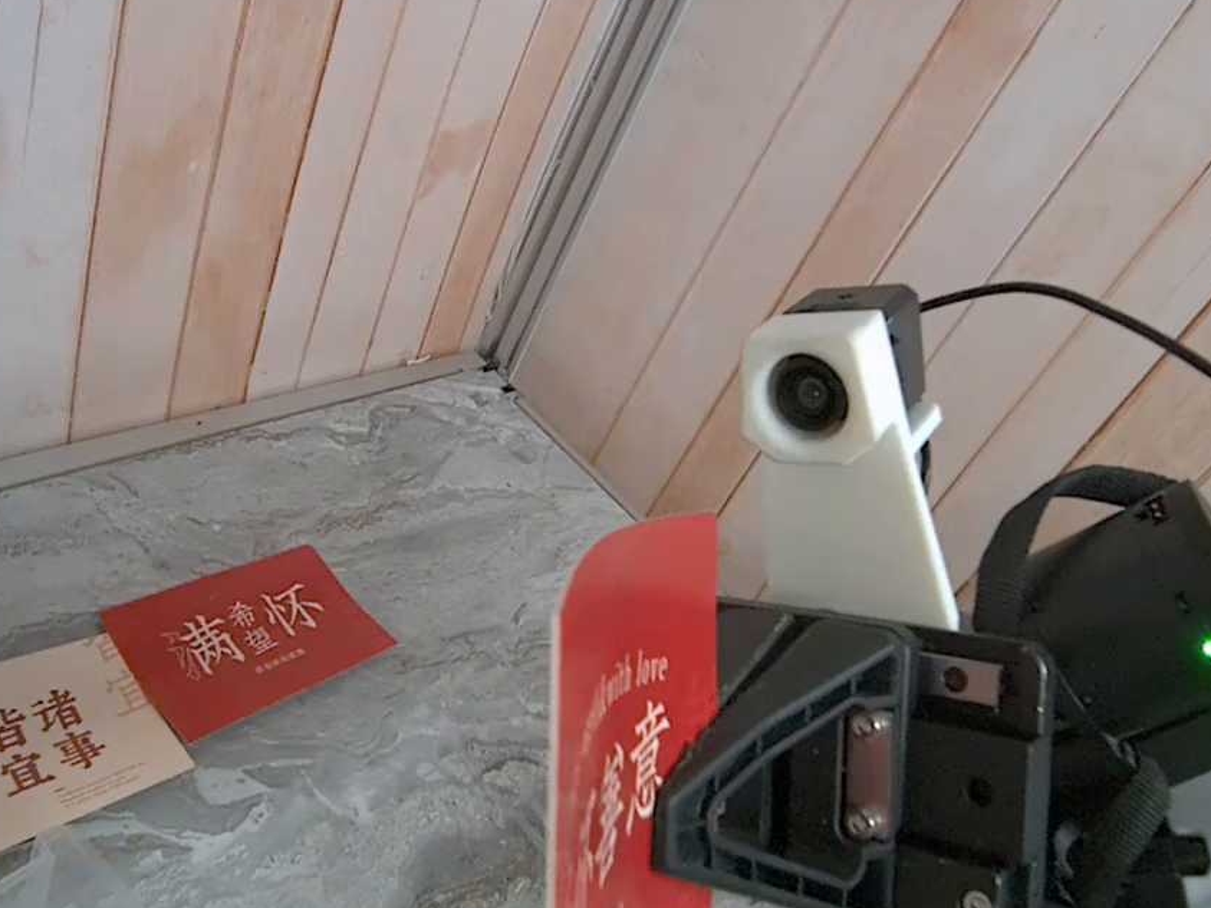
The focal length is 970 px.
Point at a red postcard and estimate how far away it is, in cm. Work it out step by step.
Position in the image: (247, 635)
Opposite edges: (140, 682), (342, 586)
Span in the image = √((342 − 140)² + (682 − 586)²) = 224 px
True span ≈ 12.6 cm
Distance from the camera = focal length × true span ÷ span in the image = 970 × 12.6 ÷ 224 = 54.6 cm
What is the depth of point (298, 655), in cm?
54.1
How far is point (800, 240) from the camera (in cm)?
74.0
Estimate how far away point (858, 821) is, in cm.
20.9
